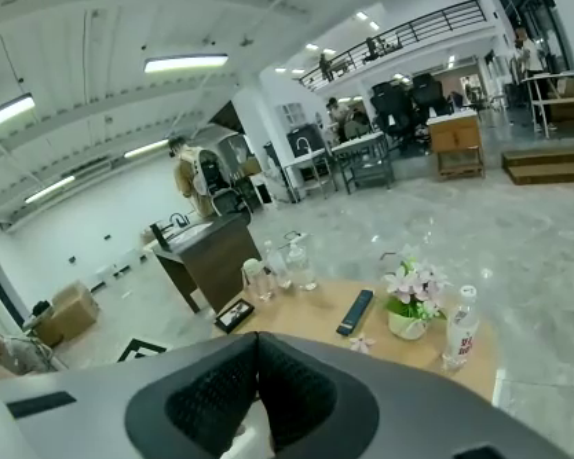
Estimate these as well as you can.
Measured from the camera, pixel column 105, row 265 is 13.5 ft away.
Out of pixel column 154, row 331 and pixel column 83, row 180, closest to the camera is pixel column 154, row 331.
Straight-line distance, pixel column 113, row 224 to pixel column 88, row 315: 9.7 ft.
